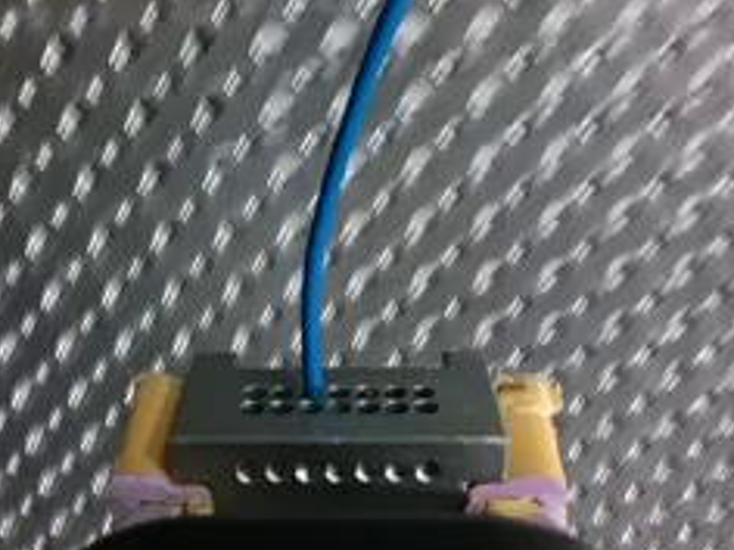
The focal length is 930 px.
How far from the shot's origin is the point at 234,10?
0.842ft

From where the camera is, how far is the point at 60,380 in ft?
1.046

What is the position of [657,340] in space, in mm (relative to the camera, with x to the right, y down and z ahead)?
(93, 21, 306)

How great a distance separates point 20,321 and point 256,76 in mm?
118

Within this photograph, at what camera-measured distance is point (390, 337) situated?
307mm

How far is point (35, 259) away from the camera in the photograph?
295 millimetres

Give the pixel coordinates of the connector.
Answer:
(337, 436)

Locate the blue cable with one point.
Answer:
(334, 184)

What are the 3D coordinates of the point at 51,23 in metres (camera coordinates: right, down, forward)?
(-0.088, -0.070, 0.259)

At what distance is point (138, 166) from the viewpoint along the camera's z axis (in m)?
0.280

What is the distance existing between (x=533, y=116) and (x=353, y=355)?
9.8 cm

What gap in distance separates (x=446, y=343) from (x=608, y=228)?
2.49 inches

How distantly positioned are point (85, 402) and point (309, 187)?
115 mm

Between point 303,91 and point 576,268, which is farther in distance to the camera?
point 576,268

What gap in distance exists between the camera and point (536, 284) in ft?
0.973

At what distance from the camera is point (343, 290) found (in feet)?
0.982

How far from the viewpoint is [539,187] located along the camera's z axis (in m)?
0.281

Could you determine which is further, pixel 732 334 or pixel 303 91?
pixel 732 334

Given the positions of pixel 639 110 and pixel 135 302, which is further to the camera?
pixel 135 302
